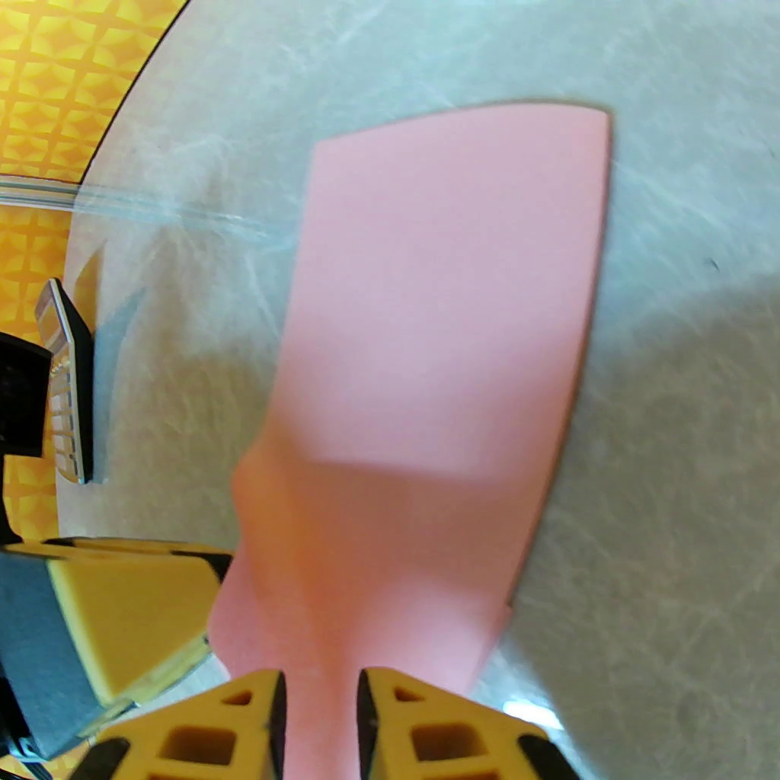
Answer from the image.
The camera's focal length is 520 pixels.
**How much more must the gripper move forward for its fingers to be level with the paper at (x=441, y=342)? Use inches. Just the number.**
2.0

